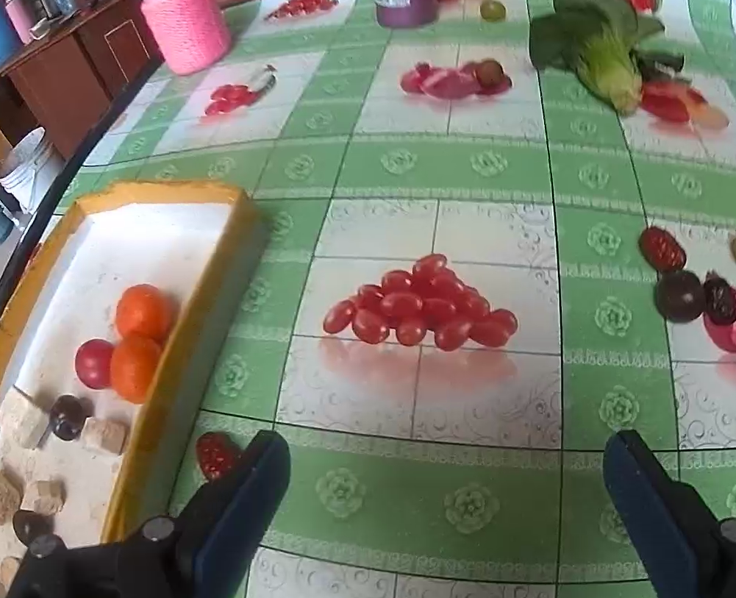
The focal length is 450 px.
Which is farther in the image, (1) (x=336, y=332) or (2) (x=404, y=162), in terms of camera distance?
(2) (x=404, y=162)

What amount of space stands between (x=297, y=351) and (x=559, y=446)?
0.440ft

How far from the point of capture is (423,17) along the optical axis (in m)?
0.379

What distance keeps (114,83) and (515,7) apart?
1.331 metres

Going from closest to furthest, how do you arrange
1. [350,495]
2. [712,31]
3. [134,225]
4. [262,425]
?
[350,495]
[262,425]
[134,225]
[712,31]

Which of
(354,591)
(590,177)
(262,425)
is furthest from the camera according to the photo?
(590,177)

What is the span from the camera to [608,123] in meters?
0.275

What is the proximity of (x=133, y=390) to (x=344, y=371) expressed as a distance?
11.1 cm

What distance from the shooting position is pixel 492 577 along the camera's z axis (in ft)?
0.510

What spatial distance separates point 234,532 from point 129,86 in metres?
0.540

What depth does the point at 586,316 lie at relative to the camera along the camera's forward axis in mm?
205

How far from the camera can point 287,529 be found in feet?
0.601

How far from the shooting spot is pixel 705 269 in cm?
20.3

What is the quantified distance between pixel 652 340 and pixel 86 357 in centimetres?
30.7

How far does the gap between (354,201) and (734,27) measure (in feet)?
1.605

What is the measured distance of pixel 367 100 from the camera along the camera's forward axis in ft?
1.076

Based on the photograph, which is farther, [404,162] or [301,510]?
[404,162]

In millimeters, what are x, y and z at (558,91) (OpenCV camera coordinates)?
(141, -163, 301)

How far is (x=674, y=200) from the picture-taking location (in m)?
0.230

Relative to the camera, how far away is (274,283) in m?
0.252

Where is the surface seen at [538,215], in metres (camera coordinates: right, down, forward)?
(0.096, -0.049, 0.241)

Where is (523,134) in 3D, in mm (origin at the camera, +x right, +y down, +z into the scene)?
(102, -113, 279)

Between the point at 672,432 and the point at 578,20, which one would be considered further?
the point at 578,20
